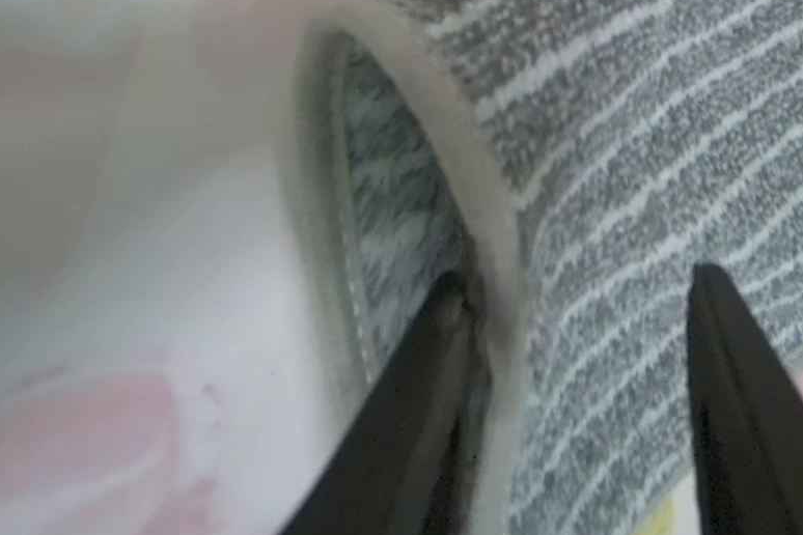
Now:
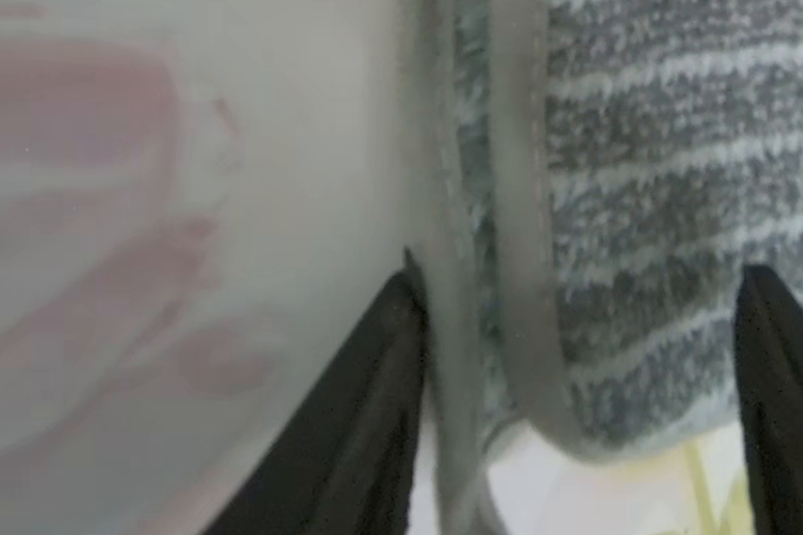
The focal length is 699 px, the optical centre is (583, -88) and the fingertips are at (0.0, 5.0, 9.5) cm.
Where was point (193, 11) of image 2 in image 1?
[178, 327]
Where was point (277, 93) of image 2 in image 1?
[247, 365]
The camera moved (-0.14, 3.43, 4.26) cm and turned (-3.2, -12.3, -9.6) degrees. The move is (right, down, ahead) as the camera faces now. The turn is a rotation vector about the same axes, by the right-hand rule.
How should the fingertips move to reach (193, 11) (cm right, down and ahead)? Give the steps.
Same point in image 1: (178, 327)
Lens distortion: small, but non-square pixels can throw off triangulation
Depth by eye ≈ 8.2 cm
Right of the camera = (x - centre x) × depth / focal length = (193 - 583) × 8.2 / 699 = -4.6 cm
Down from the camera = (y - centre y) × depth / focal length = (11 - (-88)) × 8.2 / 699 = 1.2 cm
Offset = (right, down, depth) - fingertips = (-4.6, 1.2, 8.2) - (0.0, 5.0, 9.5) = (-4.6, -3.8, -1.3) cm
Is that point where the fingertips would close? no
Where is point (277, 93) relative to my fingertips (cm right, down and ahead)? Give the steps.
Same point in image 1: (247, 365)
Lens distortion: small, but non-square pixels can throw off triangulation
Depth by eye ≈ 8.7 cm
Right of the camera = (x - centre x) × depth / focal length = (277 - 583) × 8.7 / 699 = -3.8 cm
Down from the camera = (y - centre y) × depth / focal length = (93 - (-88)) × 8.7 / 699 = 2.3 cm
Offset = (right, down, depth) - fingertips = (-3.8, 2.3, 8.7) - (0.0, 5.0, 9.5) = (-3.8, -2.7, -0.8) cm
Is that point where the fingertips would close? no
